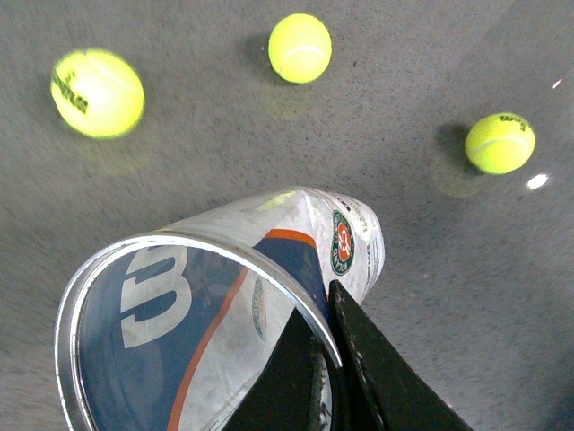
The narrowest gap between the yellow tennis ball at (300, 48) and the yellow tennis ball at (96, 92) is 13.4 cm.
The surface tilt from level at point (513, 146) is 58°.
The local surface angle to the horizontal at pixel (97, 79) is 19°.
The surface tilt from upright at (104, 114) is 31°.
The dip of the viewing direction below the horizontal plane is 63°.
